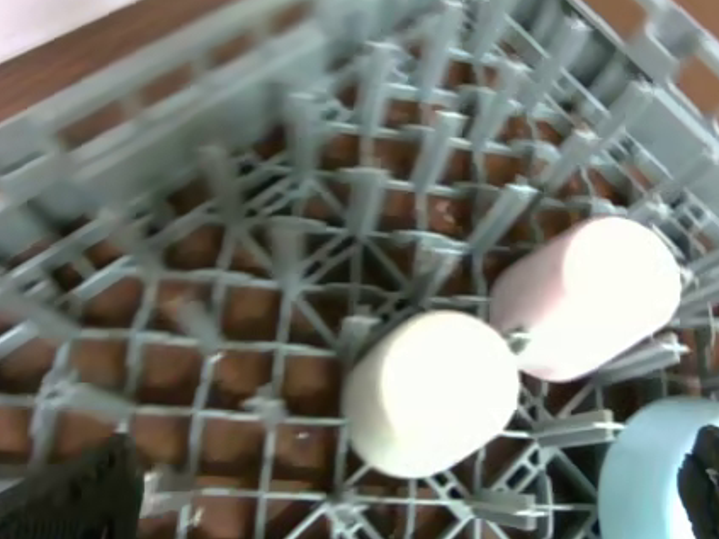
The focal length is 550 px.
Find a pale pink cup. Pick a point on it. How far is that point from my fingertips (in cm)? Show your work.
Where the fingertips would meet: pixel (401, 480), depth ≈ 9.5 cm
Pale pink cup: pixel (587, 295), depth ≈ 24.8 cm
Ahead = object depth − fingertip depth = 24.8 − 9.5 = 15.3 cm
Right of the fingertips ≈ 8.3 cm
Down from the fingertips ≈ -2.7 cm
Straight-line distance = √(ahead² + right² + down²) = √(15.3² + 8.3² + (-2.7)²) = 17.6 cm
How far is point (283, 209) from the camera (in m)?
0.34
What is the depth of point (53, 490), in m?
0.07
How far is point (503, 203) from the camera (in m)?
0.29
